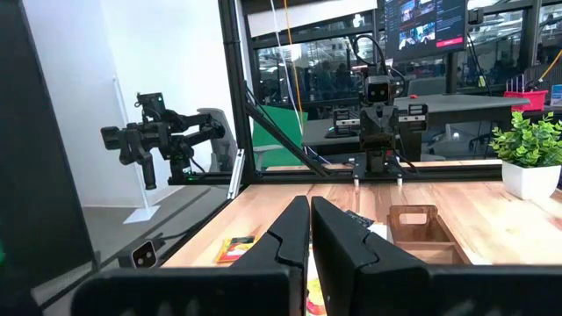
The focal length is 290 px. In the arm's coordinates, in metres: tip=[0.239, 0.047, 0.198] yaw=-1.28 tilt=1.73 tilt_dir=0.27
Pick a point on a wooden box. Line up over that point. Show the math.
Wooden box: pixel (420, 233)
Going straight down, the gripper lands: below the picture
Offset right in the picture: about 0.175 m
Offset up in the picture: about 0.295 m
Picture right, in the arm's axes = (cos(yaw), sin(yaw)) = (cos(-1.28), sin(-1.28)) = (0.287, -0.958)
Picture up, in the arm's axes = (-sin(yaw), cos(yaw)) = (0.958, 0.287)
Move = offset right * picture right + offset up * picture up = 0.175 * (0.287, -0.958) + 0.295 * (0.958, 0.287) = (0.333, -0.083) m
Goal = tip + move = (0.239, 0.047) + (0.333, -0.083) = (0.572, -0.036) m
Distance to move = sqrt(0.333^2 + (-0.083)^2) = 0.343 m
Already lined up (within 0.02 m)? 0.343 >= 0.02, so no
